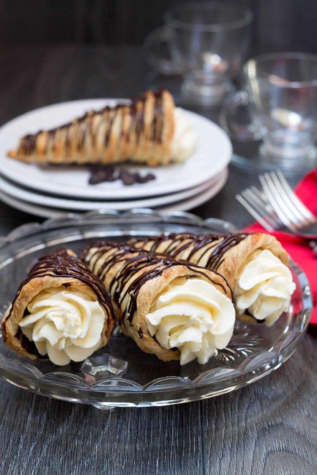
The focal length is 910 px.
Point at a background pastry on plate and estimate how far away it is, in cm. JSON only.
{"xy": [116, 135], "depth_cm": 66.5}
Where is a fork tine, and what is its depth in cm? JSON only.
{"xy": [275, 200], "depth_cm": 61.6}
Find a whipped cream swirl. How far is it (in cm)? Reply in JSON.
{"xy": [192, 319], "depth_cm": 45.8}
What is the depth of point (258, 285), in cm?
48.6
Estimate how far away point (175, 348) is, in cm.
47.0
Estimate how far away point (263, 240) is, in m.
0.494
